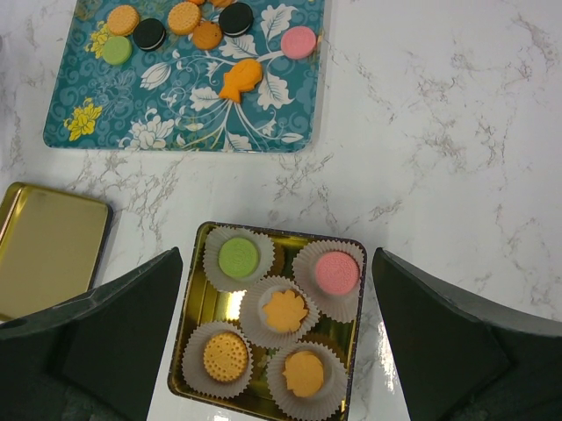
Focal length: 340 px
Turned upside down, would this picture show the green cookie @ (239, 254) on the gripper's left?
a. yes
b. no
b

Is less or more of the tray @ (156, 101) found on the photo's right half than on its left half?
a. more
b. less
b

